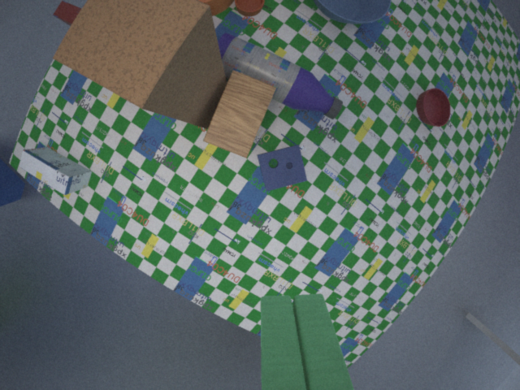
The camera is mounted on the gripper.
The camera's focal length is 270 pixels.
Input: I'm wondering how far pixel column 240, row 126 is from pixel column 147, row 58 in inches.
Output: ~6.1 inches
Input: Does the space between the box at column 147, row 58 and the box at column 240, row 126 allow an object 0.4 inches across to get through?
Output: nope
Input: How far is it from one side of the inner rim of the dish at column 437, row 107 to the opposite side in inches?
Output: ~2.5 inches
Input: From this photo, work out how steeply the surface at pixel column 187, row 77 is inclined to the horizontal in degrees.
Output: ~90°
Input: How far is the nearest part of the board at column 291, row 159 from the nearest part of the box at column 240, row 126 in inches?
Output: ~0.7 inches
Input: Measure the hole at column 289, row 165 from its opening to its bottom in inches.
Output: ~0.2 inches
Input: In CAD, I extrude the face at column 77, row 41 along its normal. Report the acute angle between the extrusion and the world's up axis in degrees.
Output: ~0°
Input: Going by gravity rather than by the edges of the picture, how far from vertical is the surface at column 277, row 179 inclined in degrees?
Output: ~90°
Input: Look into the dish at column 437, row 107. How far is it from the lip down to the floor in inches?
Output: ~0.9 inches
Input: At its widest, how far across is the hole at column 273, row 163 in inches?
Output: ~0.5 inches
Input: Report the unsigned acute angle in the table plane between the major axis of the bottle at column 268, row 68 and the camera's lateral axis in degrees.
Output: ~26°
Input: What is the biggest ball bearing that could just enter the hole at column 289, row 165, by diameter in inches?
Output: ~0.4 inches
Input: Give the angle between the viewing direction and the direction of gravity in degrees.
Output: ~13°
